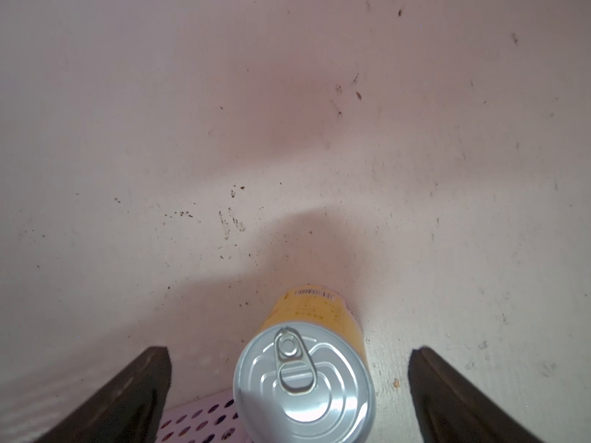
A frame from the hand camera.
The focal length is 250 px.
nearest pick (the surface at (461, 110), the surface at (162, 392))	The surface at (162, 392).
lens-to-surface at (467, 272) distance	17.1cm.
the surface at (300, 31) distance from viewpoint	18.2cm.
the surface at (477, 195) z distance from camera	16.7cm.
distance the surface at (162, 392) to the surface at (477, 195)	20.3cm.
